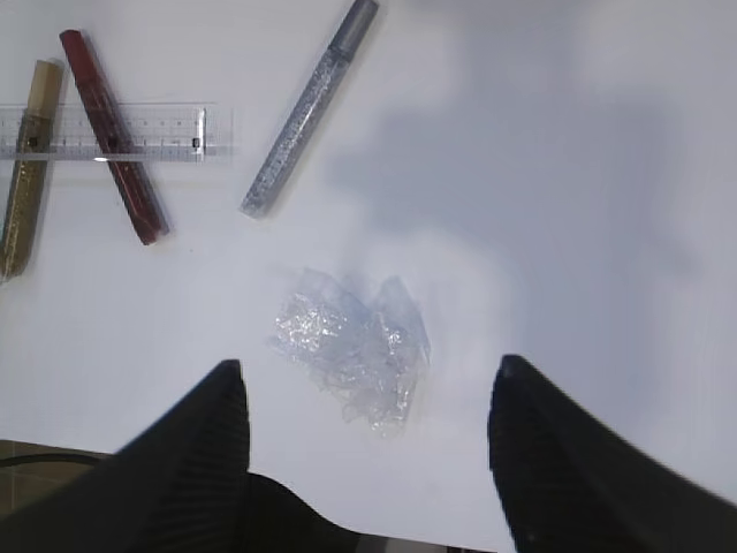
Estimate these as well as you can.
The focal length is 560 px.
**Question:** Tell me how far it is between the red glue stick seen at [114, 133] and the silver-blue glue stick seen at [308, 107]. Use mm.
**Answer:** roughly 114 mm

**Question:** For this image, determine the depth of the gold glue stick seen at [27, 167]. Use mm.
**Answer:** roughly 326 mm

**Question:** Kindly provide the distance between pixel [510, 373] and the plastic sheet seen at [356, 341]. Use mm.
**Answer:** roughly 201 mm

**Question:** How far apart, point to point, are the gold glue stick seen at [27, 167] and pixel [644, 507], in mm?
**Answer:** roughly 355 mm

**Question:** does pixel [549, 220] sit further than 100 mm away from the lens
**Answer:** yes

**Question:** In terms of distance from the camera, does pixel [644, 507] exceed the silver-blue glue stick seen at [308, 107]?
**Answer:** no

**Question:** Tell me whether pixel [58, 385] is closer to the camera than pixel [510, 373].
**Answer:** no

